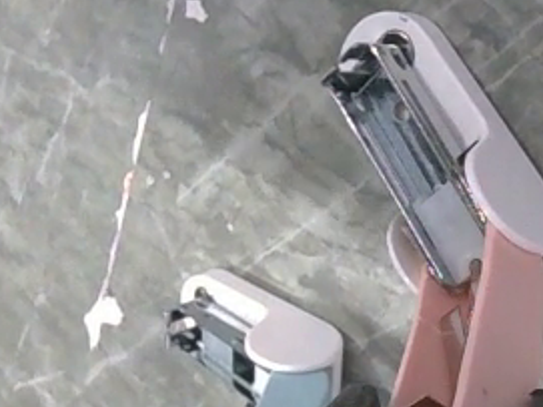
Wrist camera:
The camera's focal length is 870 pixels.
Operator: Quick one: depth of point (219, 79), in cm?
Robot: 25.1 centimeters
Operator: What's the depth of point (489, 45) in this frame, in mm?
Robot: 183 millimeters
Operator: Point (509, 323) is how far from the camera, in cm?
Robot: 14.9 centimeters
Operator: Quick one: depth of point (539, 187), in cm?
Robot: 17.6 centimeters
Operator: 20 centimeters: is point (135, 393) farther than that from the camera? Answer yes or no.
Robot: yes
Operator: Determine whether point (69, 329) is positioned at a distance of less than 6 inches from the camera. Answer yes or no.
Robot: no
